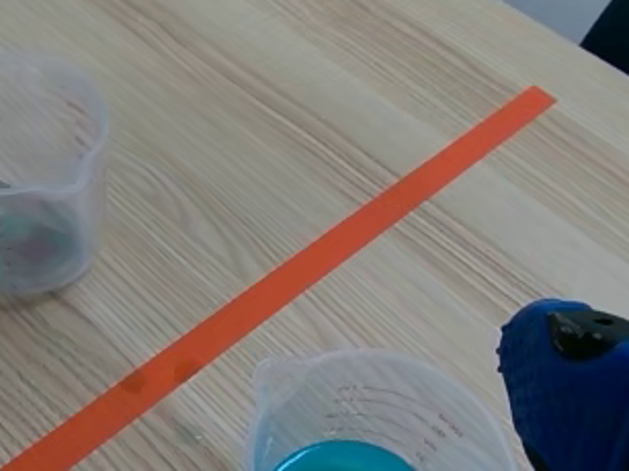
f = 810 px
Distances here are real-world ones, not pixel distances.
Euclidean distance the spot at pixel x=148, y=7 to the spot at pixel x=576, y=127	29.7 centimetres
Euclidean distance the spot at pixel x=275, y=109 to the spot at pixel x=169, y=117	6.7 centimetres
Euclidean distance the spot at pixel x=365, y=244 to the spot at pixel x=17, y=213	19.0 centimetres
